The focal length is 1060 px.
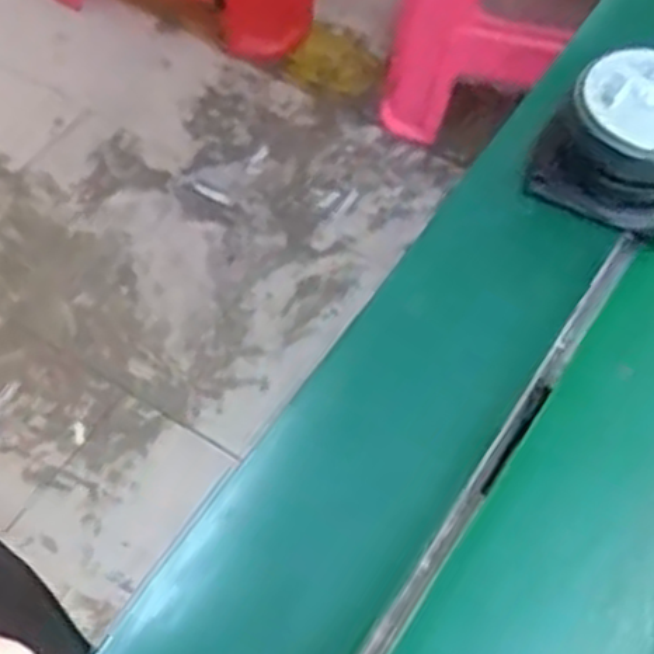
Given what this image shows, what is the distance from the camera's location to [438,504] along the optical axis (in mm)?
264

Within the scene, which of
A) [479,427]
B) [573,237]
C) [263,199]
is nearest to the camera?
[479,427]

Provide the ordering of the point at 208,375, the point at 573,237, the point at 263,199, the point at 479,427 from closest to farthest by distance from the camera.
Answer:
1. the point at 479,427
2. the point at 573,237
3. the point at 208,375
4. the point at 263,199

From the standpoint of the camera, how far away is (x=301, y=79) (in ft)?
4.437

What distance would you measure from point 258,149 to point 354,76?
15.6 cm

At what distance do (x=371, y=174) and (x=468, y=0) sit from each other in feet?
0.745

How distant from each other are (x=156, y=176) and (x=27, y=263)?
0.189m

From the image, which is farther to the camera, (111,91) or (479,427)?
(111,91)

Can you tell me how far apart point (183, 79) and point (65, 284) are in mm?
328

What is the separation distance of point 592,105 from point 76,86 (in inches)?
44.71

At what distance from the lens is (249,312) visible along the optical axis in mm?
1155

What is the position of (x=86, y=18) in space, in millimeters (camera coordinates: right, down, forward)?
(-314, -402, 1405)

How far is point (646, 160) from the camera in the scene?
0.291 meters

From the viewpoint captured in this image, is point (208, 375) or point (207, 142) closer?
point (208, 375)

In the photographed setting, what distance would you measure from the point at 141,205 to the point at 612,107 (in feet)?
3.257

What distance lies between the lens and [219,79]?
4.437 ft

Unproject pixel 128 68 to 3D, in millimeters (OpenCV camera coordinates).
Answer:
(-250, -327, 1354)

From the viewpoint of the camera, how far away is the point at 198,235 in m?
1.227

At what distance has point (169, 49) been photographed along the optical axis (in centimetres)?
136.9

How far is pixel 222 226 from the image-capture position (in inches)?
48.45

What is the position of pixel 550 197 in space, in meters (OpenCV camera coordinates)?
(0.067, -0.039, 0.313)

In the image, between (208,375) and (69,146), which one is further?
(69,146)

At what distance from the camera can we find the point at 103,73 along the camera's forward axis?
1345mm
